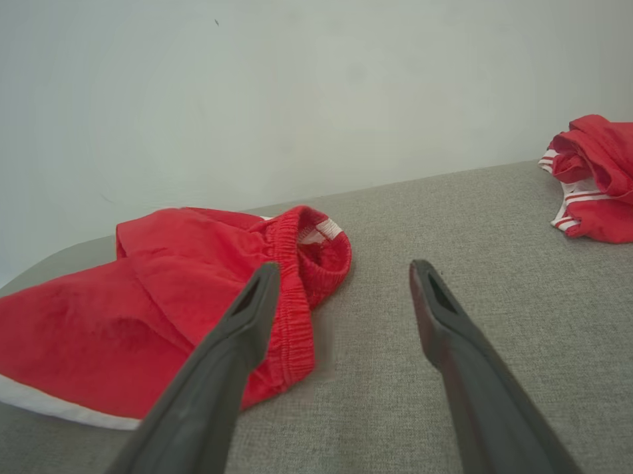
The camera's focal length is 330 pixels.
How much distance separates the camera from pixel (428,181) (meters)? roughly 0.376 meters
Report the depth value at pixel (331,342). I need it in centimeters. roughly 20.6 centimeters
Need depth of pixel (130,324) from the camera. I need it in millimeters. roughly 211 millimeters
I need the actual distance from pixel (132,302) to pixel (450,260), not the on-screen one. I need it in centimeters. roughly 21.2 centimeters
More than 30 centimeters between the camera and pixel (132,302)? no
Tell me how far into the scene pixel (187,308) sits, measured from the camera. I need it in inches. roughly 7.9 inches
